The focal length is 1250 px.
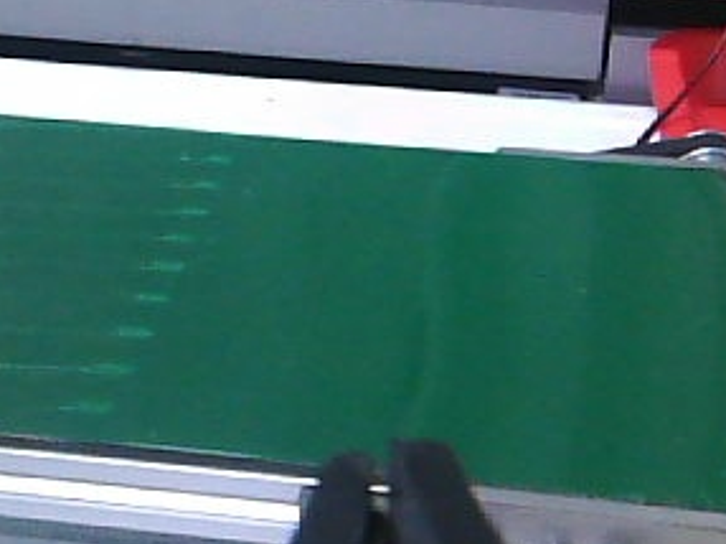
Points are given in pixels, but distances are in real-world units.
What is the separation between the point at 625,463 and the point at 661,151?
0.156 meters

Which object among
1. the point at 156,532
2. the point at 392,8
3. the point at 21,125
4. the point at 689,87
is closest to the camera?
the point at 156,532

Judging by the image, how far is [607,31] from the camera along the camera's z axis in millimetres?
574

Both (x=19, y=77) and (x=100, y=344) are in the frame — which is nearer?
(x=100, y=344)

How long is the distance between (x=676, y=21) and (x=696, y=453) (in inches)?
13.17

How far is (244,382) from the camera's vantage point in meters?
0.292

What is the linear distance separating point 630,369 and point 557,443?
34mm

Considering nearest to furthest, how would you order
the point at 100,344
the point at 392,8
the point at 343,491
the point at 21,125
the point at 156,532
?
the point at 343,491
the point at 156,532
the point at 100,344
the point at 21,125
the point at 392,8

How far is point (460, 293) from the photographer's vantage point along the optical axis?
1.062ft

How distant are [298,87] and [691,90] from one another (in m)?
0.182

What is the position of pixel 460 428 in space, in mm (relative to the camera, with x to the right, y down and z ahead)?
(22, 34, 279)

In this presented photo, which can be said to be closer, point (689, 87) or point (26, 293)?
point (26, 293)

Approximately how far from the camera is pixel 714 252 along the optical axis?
341mm

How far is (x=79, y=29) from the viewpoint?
60.9cm

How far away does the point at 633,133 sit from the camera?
1.821 feet

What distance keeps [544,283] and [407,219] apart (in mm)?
47

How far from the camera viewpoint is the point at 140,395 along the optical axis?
0.943 feet

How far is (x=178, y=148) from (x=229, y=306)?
8.7 cm

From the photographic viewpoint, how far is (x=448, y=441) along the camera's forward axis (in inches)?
10.85

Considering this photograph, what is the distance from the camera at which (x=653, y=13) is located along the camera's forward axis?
0.562 m

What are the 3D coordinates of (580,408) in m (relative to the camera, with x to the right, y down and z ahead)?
(0.049, 0.031, 0.286)

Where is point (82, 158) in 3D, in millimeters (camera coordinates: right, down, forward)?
(-85, -34, 379)

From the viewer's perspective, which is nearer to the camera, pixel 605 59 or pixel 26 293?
pixel 26 293
